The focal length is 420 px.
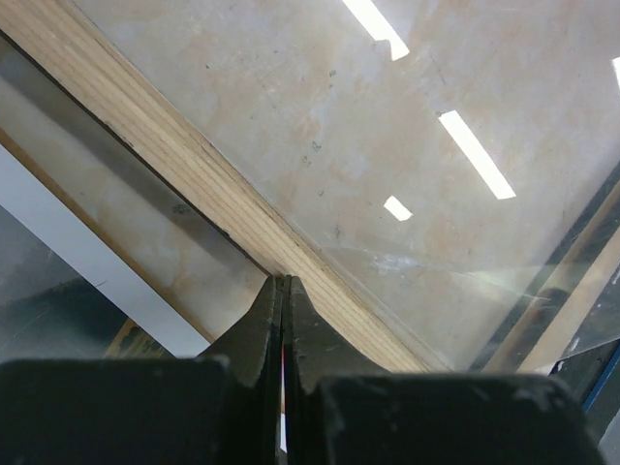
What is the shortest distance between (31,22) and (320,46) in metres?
0.095

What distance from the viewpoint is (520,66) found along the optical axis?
21.8 centimetres

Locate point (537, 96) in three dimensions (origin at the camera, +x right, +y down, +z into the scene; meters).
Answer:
(0.121, -0.073, 0.231)

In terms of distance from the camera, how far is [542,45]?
0.731 ft

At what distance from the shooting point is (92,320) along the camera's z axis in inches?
5.24

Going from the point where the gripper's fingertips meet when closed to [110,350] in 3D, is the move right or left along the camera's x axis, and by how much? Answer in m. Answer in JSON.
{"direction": "left", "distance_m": 0.059}

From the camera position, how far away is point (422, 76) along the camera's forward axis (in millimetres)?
187

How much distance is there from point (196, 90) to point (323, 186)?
0.206 feet

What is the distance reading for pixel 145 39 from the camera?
0.415ft

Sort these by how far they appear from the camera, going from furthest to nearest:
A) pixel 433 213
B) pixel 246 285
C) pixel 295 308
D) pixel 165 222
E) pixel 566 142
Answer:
pixel 566 142
pixel 433 213
pixel 246 285
pixel 165 222
pixel 295 308

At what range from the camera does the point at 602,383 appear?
1.145 feet

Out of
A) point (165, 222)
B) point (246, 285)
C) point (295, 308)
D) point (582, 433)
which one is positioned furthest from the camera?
point (246, 285)

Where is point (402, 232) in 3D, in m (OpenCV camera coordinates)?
(0.044, 0.000, 0.203)

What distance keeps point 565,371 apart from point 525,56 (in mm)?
233

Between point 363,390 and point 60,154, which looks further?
point 60,154

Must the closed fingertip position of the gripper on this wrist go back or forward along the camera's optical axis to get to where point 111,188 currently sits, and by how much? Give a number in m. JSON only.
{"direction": "back", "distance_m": 0.018}

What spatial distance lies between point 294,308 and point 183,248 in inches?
2.33

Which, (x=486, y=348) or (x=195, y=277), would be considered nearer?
(x=195, y=277)

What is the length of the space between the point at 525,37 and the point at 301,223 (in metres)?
0.152

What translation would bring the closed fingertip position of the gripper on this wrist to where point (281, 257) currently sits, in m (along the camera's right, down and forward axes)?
(-0.001, -0.010, 0.006)

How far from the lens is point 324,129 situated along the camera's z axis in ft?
0.549

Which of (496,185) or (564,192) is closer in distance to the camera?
(496,185)

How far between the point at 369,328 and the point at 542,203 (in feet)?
0.458

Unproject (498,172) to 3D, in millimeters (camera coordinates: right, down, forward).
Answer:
(100, -32, 229)

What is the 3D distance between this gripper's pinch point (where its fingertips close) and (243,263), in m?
0.023

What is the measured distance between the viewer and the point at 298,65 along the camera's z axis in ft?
0.510

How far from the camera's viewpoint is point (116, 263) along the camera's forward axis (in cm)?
13.3
